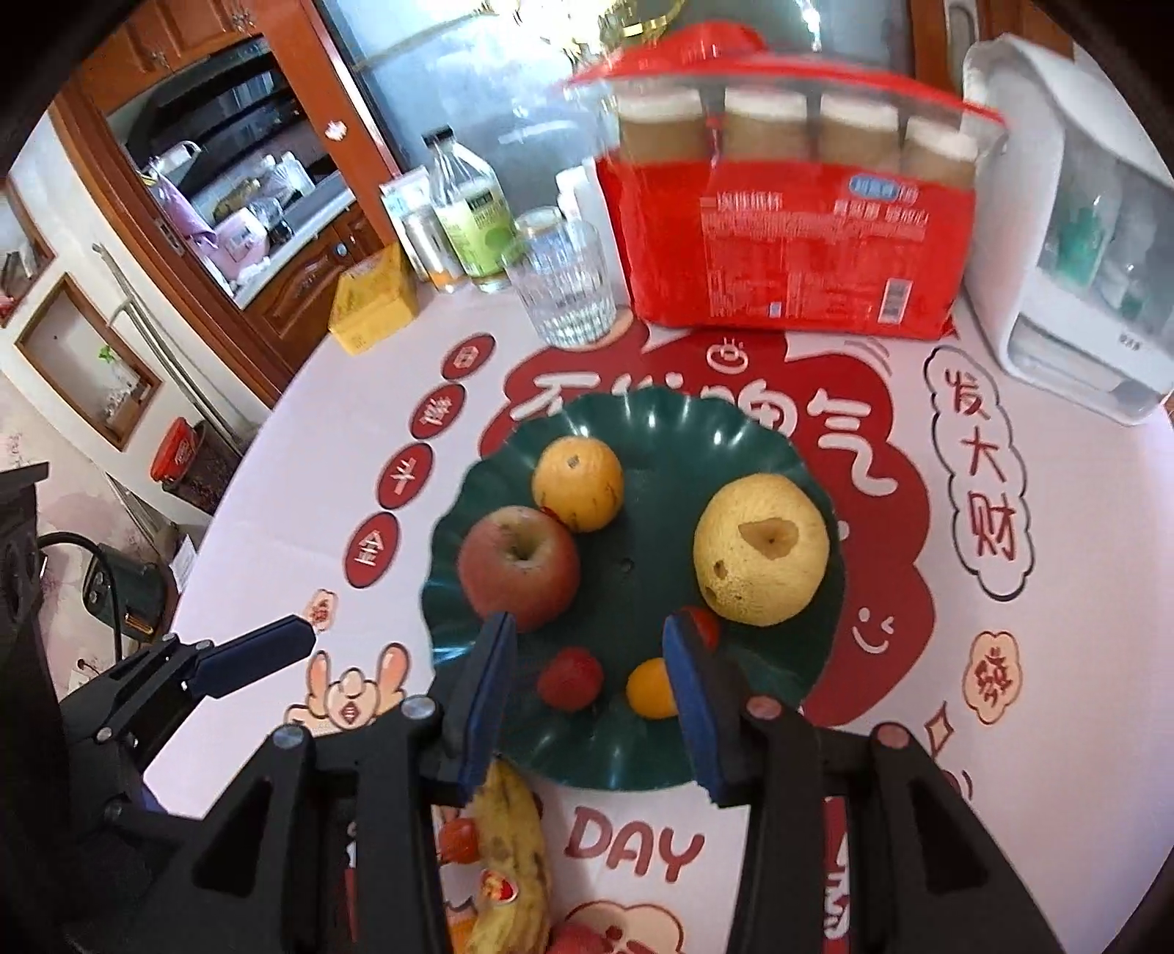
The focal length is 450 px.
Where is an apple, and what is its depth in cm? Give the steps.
Pixel: (519, 558)
Edge pixels: (460, 546), (576, 590)
Size in pixels = √((576 - 460)² + (590 - 546)²) = 124 px
Physical size ≈ 6.4 cm
Distance from the camera = focal length × physical size / size in pixels = 450 × 6.4 / 124 = 23.2 cm
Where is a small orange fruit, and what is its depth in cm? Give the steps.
Pixel: (577, 481)
Edge pixels: (541, 454), (619, 509)
Size in pixels = √((619 - 541)² + (509 - 454)²) = 95 px
Physical size ≈ 5.3 cm
Distance from the camera = focal length × physical size / size in pixels = 450 × 5.3 / 95 = 25.1 cm
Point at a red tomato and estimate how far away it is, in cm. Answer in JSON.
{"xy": [458, 836], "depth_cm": 18.4}
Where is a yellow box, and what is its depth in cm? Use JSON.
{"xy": [376, 293], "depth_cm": 44.7}
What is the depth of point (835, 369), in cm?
29.5
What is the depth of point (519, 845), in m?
0.170
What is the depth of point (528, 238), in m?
0.400
